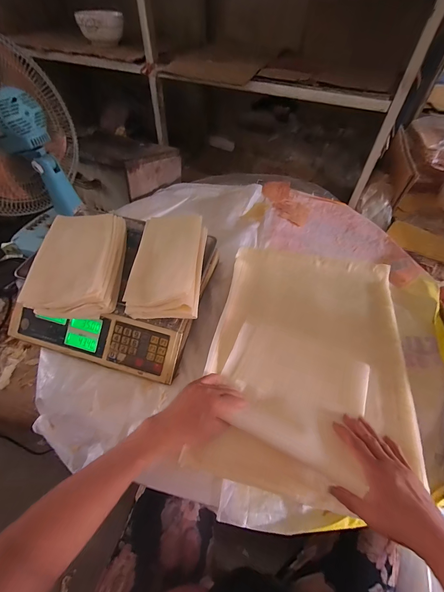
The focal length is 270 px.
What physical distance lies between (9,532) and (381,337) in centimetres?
59.4

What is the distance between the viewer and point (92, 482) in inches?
12.32

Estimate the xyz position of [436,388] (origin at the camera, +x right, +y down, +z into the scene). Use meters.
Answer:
(0.387, 0.166, 0.479)

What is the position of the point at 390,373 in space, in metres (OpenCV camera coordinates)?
(0.294, 0.135, 0.463)

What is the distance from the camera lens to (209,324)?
575mm

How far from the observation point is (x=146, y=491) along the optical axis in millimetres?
487

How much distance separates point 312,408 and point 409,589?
1.484 feet

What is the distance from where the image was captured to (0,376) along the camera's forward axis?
56.4 centimetres

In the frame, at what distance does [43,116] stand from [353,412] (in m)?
0.867

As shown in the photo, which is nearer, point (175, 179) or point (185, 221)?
point (185, 221)

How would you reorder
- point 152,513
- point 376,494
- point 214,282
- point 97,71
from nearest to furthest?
point 376,494, point 152,513, point 214,282, point 97,71

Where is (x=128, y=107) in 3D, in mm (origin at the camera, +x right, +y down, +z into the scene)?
(-481, -963, 1359)

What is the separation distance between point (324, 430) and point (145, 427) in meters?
0.265

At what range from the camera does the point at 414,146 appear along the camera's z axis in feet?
3.008

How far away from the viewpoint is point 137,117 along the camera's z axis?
1399 millimetres

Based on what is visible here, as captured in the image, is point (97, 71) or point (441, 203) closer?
point (441, 203)

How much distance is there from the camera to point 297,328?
52.3 centimetres

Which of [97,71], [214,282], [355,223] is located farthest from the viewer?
[97,71]

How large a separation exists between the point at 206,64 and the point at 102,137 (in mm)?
460

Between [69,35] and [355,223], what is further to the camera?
[69,35]

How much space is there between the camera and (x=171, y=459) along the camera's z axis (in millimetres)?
405

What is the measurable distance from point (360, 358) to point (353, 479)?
19.8cm

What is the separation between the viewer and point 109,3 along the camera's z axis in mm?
1375
